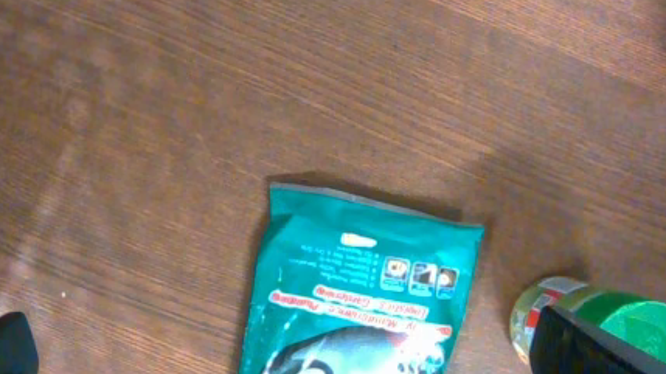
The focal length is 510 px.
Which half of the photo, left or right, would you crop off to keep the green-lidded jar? left
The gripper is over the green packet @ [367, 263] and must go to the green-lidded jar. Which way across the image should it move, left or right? right
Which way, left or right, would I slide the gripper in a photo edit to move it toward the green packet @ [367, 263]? right
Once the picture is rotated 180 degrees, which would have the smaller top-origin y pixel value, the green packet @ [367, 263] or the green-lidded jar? the green-lidded jar
